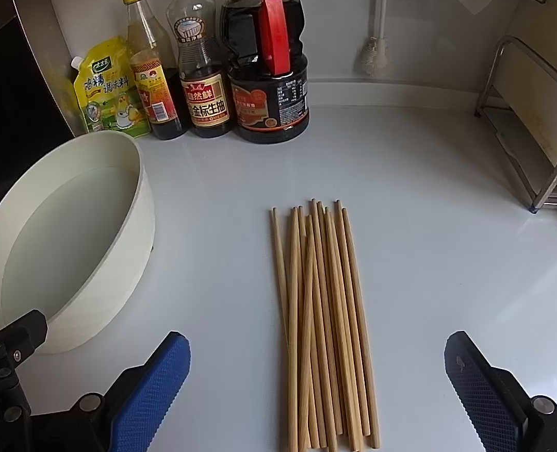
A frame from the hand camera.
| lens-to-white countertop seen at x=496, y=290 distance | 258 millimetres. |
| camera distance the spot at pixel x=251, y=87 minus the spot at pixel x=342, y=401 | 134 millimetres. |
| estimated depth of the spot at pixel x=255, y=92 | 355 millimetres. |
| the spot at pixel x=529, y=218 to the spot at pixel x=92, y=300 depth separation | 70 millimetres. |
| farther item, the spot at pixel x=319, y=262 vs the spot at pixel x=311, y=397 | The spot at pixel x=319, y=262. |
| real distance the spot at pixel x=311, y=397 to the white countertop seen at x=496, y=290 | 211 millimetres. |
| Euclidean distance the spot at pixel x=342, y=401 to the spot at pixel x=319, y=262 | 130 millimetres. |
